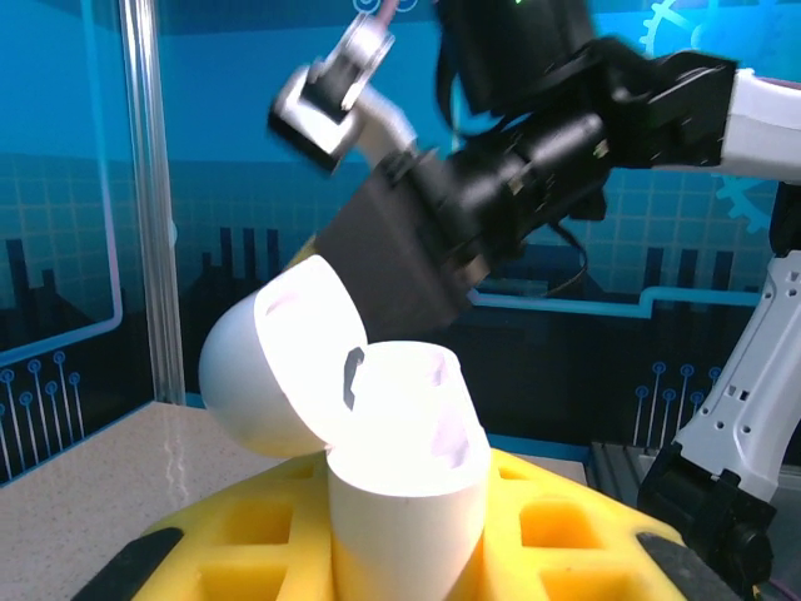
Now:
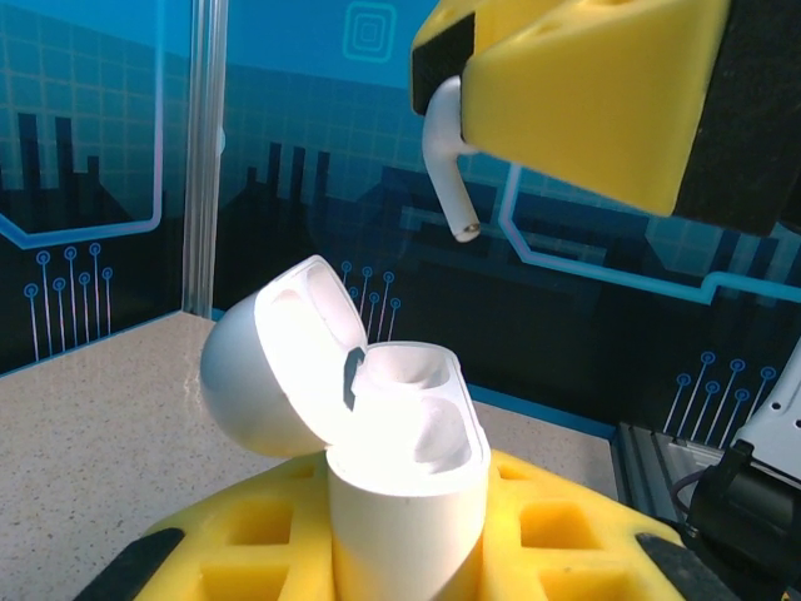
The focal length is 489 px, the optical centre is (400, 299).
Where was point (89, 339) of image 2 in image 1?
[63, 448]
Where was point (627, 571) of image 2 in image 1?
on the gripper
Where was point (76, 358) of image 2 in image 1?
[51, 469]
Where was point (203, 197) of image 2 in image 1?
[162, 287]
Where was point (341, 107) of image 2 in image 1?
[281, 186]
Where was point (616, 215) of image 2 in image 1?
[550, 250]
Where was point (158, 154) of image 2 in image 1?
[112, 255]
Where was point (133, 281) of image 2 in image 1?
[101, 380]
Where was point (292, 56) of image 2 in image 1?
[229, 147]
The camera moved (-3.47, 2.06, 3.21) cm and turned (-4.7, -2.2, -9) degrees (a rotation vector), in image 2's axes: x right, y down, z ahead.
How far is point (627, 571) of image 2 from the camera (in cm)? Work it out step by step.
Same point in image 1: it moves with the camera, so can't triangulate
Depth ~ 5.4 cm
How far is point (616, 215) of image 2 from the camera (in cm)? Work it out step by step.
Same point in image 1: (550, 250)
Lens distortion: small
Corrected for the turn = (550, 250) rotated by (4.7, 2.2, 9) degrees = (581, 235)
Parallax in x = 581 - 616 = -35 px
Pixels from centre = 581 - 400 = 181 px
Depth = (focal length * move right - pixels from centre * move ahead) / parallax = (489 * (-3.47) - 181 * 3.21) / (-35) = (-1696.83 - 581.01) / (-35) = -2277.84 / (-35) = 65.1 cm
